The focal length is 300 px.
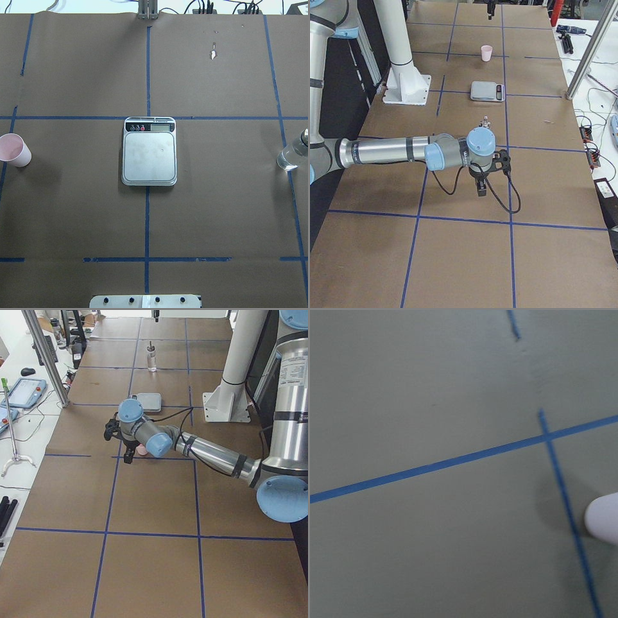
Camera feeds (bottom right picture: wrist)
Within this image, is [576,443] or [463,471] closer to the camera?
[463,471]

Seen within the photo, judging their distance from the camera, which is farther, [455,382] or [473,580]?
[455,382]

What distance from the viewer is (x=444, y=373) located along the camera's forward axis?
0.403m

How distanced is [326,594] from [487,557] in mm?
195

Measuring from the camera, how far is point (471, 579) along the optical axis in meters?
0.370

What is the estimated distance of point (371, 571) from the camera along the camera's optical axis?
0.346m

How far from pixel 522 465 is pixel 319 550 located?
0.274 metres

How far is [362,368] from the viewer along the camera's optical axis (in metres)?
0.380

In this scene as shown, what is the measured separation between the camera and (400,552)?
14.03 inches

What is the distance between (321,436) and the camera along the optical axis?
356 mm

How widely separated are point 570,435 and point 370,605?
13.45 inches

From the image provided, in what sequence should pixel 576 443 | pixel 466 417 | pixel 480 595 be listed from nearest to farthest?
1. pixel 480 595
2. pixel 466 417
3. pixel 576 443

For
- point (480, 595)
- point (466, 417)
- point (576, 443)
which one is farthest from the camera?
point (576, 443)

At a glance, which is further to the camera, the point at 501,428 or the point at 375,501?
the point at 501,428

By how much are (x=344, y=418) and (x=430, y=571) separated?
0.217m

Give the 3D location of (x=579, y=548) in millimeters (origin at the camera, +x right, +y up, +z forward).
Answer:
(154, -113, 408)

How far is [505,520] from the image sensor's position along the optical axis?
39.1cm

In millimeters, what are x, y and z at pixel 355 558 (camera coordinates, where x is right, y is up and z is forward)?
(-128, -112, 344)

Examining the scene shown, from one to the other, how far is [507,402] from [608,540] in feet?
0.718

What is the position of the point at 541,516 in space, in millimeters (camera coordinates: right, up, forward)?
(102, -70, 402)

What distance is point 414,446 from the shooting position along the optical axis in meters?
0.380

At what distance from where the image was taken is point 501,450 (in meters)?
0.404

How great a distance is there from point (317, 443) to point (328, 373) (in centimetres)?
9.2
